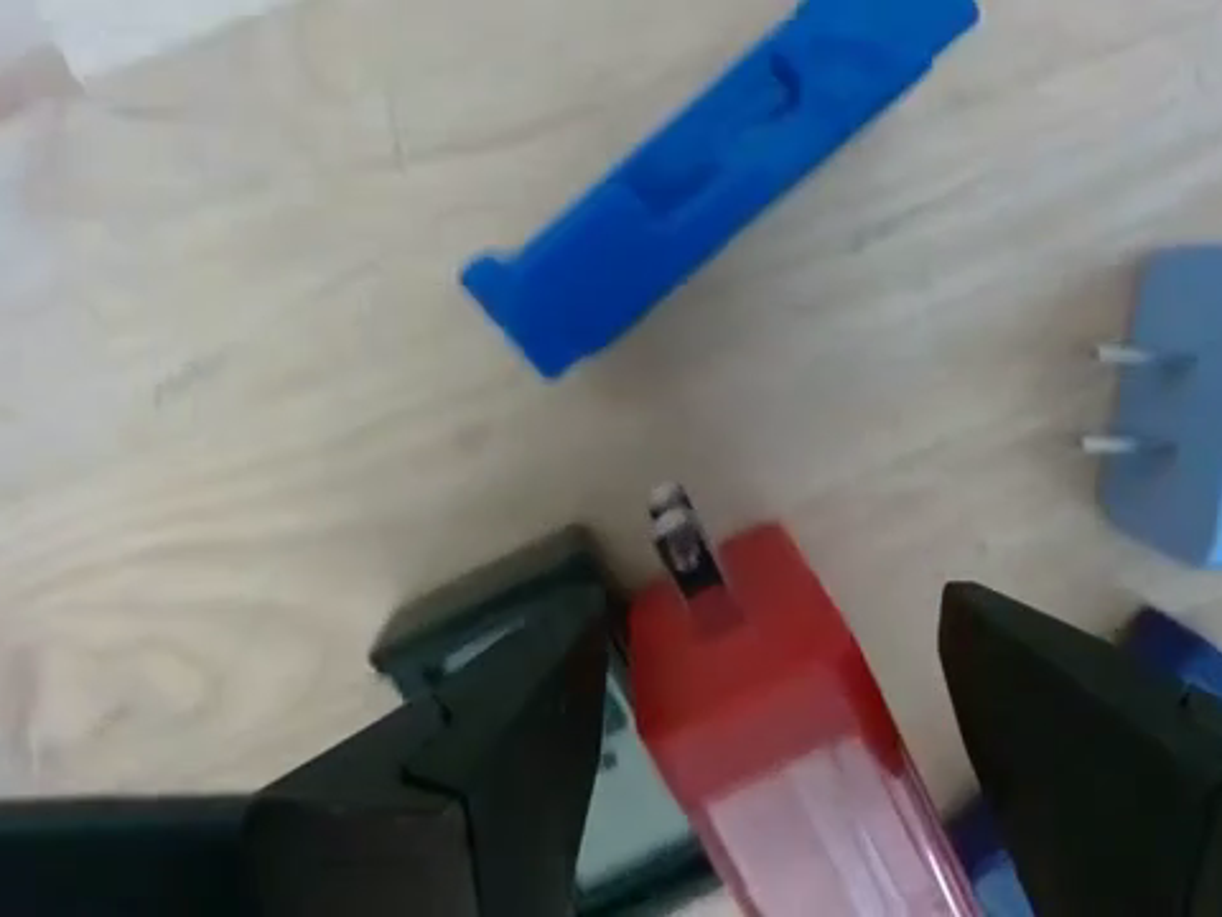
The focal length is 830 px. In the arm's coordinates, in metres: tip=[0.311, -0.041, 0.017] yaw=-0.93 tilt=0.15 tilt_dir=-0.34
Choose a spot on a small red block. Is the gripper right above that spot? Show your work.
Small red block: at (749, 701)
Going straight down, the gripper lands at: (770, 611)
Offset right in the image ≈ -0.007 m
Offset up in the image ≈ 0.000 m
Image right, in the arm's axes = (cos(yaw), sin(yaw)) = (cos(-0.93), sin(-0.93)) = (0.598, -0.802)
Image up, in the arm's axes = (-sin(yaw), cos(yaw)) = (0.802, 0.598)
Move = offset right × image right + offset up × image up = -0.007 × (0.598, -0.802) + 0.000 × (0.802, 0.598) = (-0.004, 0.006) m
Target = tip + move = (0.311, -0.041) + (-0.004, 0.006) = (0.307, -0.035) m
Distance to move = √((-0.004)² + 0.006²) = 0.007 m
Lined up (within 0.02 m)? 0.007 < 0.02, so yes
